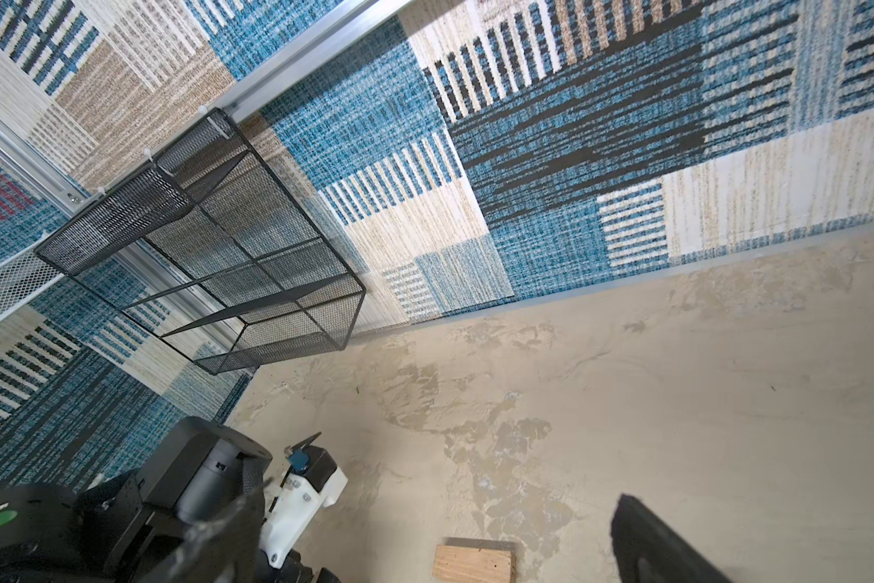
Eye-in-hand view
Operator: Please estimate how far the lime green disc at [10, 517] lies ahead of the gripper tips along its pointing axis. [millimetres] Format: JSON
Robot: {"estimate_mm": 68}
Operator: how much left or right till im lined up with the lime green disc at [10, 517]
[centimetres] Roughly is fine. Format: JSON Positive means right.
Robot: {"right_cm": -23}
